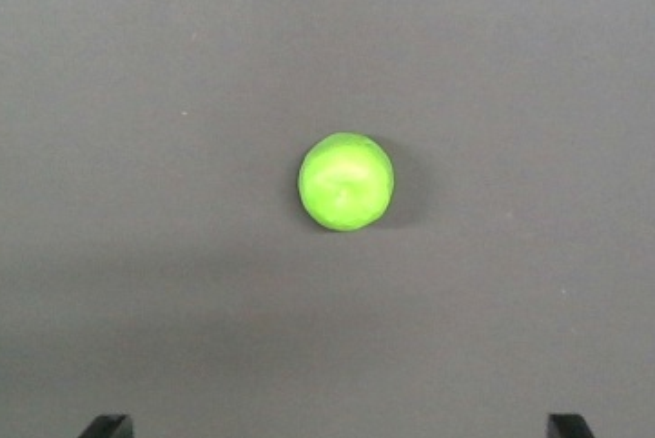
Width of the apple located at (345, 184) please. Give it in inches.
3
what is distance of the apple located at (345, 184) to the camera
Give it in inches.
21
